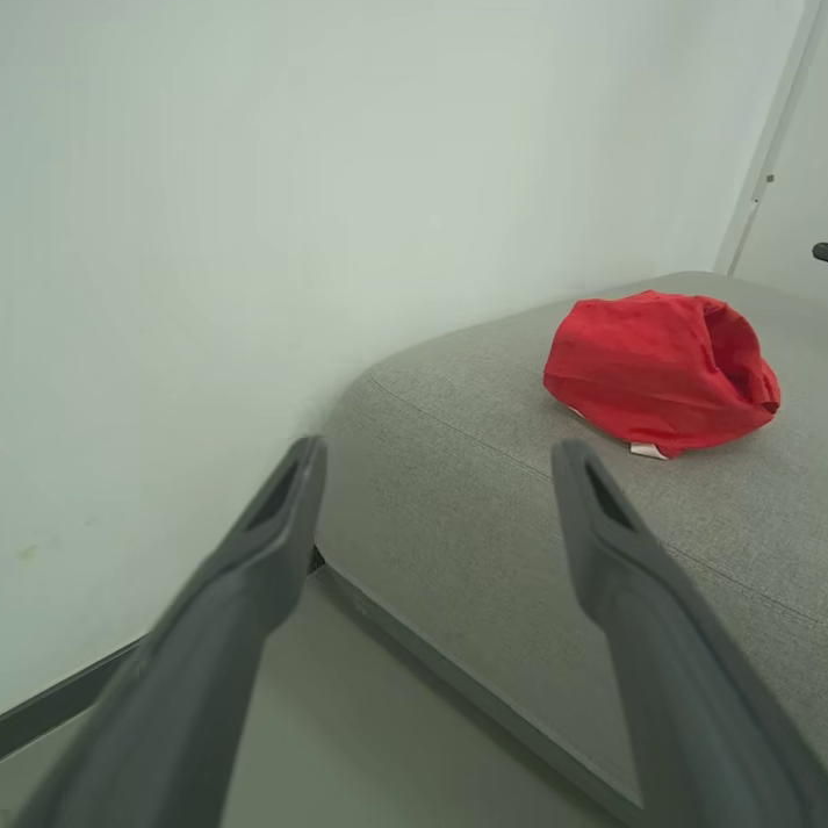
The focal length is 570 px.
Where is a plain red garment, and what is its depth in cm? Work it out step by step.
Position in the image: (655, 367)
Edge pixels: (559, 327), (776, 411)
Apparent size = sqrt((776 - 559)^2 + (411 - 327)^2) = 233 px
True size: about 18.4 cm
Distance from the camera = focal length * true size / apparent size = 570 * 18.4 / 233 = 45.0 cm
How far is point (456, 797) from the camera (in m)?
0.56
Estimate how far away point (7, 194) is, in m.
0.33
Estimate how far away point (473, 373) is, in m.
0.56
